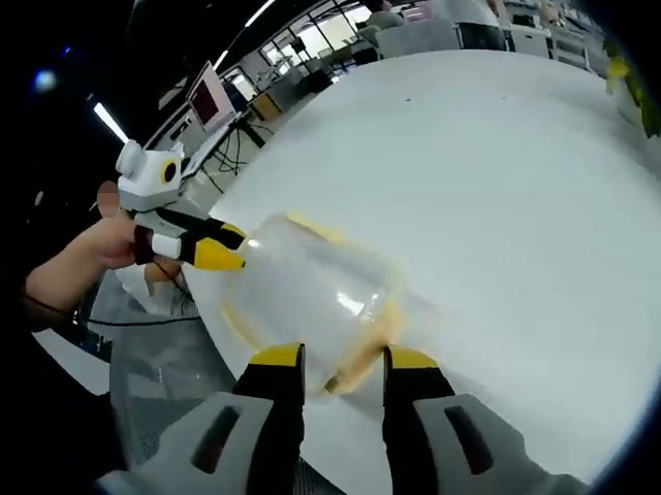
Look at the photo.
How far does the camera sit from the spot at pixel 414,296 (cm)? 18.9 cm.
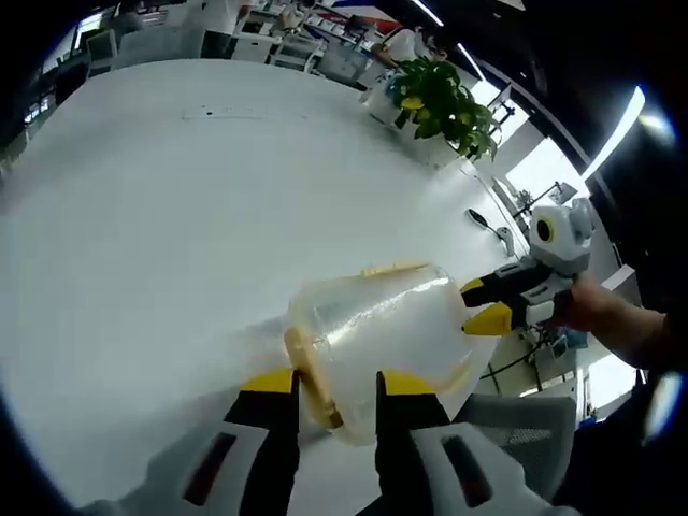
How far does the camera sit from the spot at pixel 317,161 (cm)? 34.5 cm.
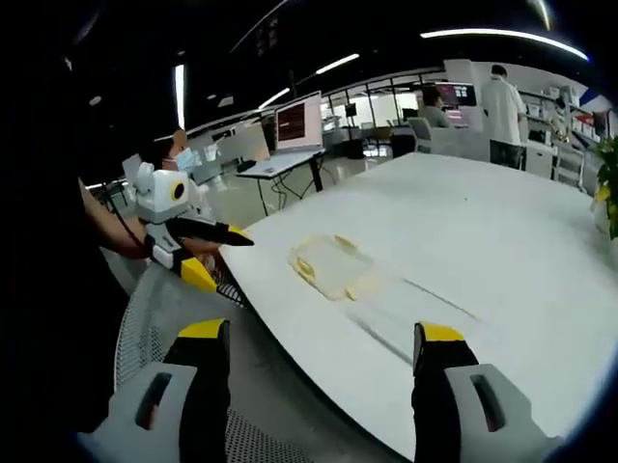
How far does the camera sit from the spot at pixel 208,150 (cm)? 482.3 cm.
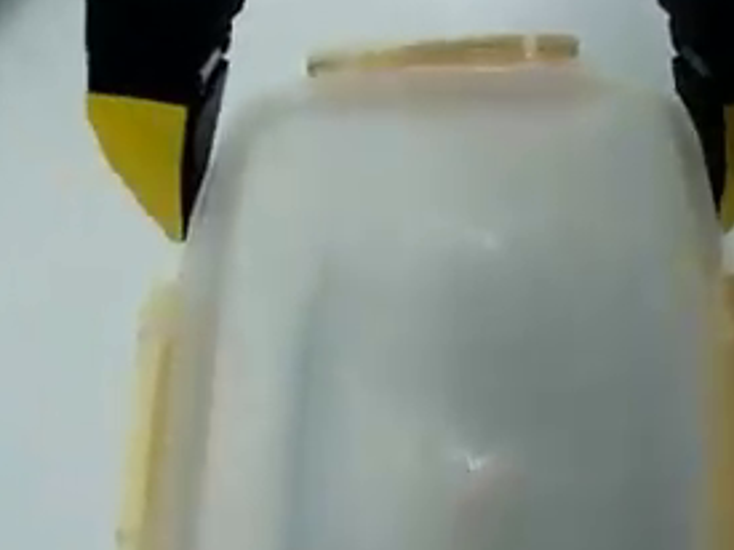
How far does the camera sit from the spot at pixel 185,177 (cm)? 10.5 cm.
